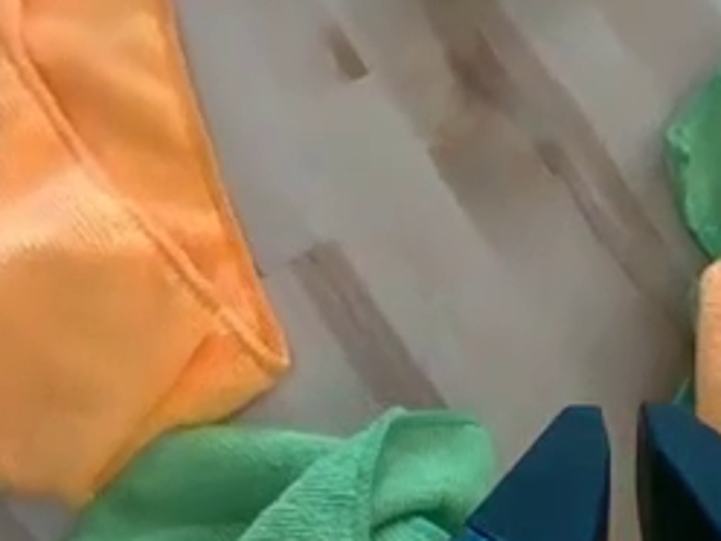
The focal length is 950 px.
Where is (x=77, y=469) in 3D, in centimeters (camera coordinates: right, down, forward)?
(-8.4, 6.1, 30.7)

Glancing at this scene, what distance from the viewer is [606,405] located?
0.33 m

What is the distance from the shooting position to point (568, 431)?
0.09 meters

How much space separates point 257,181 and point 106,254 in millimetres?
63

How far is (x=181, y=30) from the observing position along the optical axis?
0.35 metres

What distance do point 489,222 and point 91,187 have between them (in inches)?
5.14

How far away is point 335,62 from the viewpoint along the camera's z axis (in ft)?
1.15

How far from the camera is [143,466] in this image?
1.019 ft

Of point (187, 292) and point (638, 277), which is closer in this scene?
point (187, 292)

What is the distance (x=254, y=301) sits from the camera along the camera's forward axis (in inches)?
12.97

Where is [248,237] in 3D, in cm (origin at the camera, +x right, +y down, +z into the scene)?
(-3.6, -1.1, 33.8)

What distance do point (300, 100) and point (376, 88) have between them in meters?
0.03

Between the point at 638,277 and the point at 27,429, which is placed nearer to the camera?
the point at 27,429

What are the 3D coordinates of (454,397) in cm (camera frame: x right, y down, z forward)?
(3.4, 4.4, 32.7)

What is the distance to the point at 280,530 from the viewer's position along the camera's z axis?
279 mm

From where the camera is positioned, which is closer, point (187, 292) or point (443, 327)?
point (187, 292)

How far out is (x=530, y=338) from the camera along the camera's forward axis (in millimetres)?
331

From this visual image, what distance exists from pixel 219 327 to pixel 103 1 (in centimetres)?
12.4

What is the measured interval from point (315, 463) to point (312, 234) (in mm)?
85

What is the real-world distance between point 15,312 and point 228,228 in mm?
70

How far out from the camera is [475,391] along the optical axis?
0.33 meters
